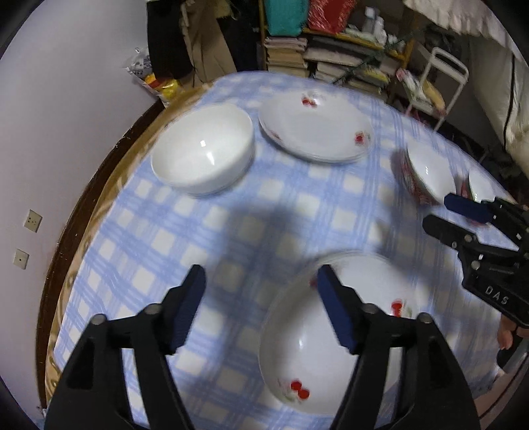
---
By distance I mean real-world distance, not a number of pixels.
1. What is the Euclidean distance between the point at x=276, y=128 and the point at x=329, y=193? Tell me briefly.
Around 13.7 centimetres.
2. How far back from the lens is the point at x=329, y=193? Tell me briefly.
Looks like 25.4 centimetres.
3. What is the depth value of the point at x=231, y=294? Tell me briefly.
That's 21.1 centimetres.
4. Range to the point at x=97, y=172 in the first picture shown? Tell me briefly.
I'd say 78.3 centimetres.
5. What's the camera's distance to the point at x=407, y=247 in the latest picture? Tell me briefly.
Close to 22.0 centimetres.
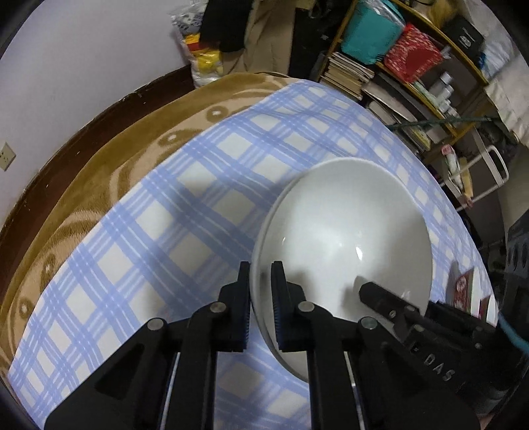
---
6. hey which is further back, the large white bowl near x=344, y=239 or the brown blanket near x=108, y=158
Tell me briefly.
Farther: the brown blanket
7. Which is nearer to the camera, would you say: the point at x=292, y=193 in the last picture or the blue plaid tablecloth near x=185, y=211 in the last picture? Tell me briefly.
Looks like the point at x=292, y=193 in the last picture.
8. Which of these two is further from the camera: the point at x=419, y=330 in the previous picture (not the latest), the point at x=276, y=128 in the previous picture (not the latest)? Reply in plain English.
The point at x=276, y=128 in the previous picture (not the latest), I'd say.
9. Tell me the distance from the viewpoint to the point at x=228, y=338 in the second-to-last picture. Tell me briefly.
About 19.2 centimetres from the camera.
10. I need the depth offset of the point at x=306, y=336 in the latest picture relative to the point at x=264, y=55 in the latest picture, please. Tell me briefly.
-61.3 centimetres.
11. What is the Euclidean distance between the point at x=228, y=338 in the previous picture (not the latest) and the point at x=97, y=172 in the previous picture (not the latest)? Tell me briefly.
I get 106.6 centimetres.
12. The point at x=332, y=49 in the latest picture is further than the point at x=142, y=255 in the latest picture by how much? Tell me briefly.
I'd say 44.9 centimetres.
